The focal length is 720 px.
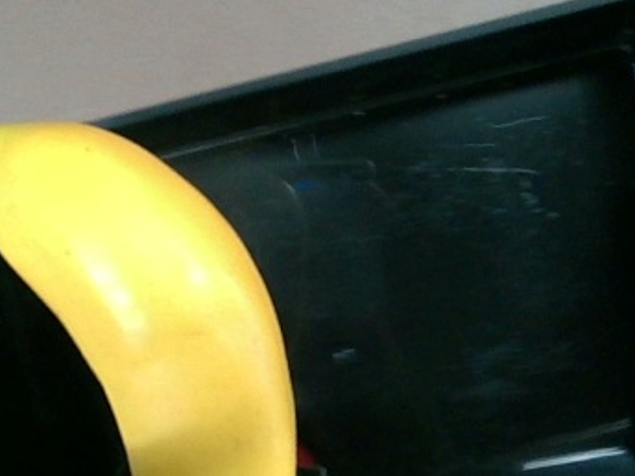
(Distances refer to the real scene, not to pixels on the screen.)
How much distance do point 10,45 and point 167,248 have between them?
9.11 inches

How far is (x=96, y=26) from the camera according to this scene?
31.5 cm

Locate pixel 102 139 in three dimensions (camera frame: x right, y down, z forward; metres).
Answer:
(-0.044, -0.020, 0.145)

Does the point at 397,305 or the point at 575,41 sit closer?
the point at 575,41

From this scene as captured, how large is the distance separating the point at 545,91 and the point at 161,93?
0.168m

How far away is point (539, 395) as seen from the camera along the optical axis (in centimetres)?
33.3

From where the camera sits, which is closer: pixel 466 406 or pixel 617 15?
pixel 617 15

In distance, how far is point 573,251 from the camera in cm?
32.5

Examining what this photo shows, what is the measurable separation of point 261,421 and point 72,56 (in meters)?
0.236

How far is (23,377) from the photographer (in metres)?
0.328

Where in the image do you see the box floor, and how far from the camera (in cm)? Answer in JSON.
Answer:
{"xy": [499, 292], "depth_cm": 32.7}

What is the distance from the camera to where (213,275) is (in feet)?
0.445

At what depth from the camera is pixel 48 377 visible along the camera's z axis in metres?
0.332

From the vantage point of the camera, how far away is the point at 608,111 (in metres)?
0.319

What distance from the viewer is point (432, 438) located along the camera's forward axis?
33.5cm

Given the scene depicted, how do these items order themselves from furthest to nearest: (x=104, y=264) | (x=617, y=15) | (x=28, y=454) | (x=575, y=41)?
(x=28, y=454)
(x=575, y=41)
(x=617, y=15)
(x=104, y=264)

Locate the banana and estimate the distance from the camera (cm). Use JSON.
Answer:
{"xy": [167, 347], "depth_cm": 13.2}

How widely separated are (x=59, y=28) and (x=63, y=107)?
35mm

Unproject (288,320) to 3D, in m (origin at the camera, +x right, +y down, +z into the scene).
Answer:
(-0.014, 0.038, 0.329)
